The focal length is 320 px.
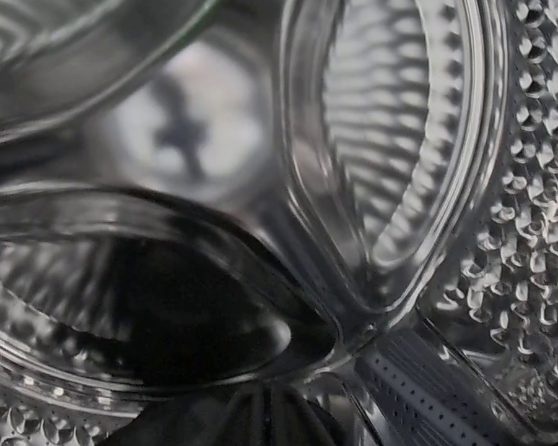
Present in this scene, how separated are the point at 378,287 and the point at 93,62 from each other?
0.883 ft

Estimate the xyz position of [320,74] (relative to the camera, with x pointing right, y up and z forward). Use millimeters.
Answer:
(23, 79, 161)

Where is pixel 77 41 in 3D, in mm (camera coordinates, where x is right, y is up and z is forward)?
(-90, 82, 116)

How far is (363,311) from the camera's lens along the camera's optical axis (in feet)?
0.909

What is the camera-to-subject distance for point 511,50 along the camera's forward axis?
208mm

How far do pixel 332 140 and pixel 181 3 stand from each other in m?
0.109

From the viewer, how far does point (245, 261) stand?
7.86 inches

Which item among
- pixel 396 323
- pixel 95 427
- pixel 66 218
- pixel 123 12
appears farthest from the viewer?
pixel 396 323

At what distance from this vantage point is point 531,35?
0.189 meters

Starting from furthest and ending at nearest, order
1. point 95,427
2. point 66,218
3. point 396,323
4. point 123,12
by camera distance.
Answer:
point 396,323, point 95,427, point 66,218, point 123,12

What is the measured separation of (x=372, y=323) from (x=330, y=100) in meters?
0.208

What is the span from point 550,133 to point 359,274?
194 mm

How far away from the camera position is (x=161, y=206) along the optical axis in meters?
0.164

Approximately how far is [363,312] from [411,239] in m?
0.078

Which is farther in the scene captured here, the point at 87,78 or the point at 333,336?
the point at 333,336

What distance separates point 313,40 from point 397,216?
0.537 ft

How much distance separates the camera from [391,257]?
0.278 metres

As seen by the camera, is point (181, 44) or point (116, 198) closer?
point (181, 44)

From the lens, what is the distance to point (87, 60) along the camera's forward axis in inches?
4.74

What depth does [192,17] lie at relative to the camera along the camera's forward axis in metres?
0.125

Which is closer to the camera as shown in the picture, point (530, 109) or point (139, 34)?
point (139, 34)

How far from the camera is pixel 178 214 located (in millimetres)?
170

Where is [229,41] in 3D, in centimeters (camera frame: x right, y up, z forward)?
(-2.2, 8.5, 13.6)
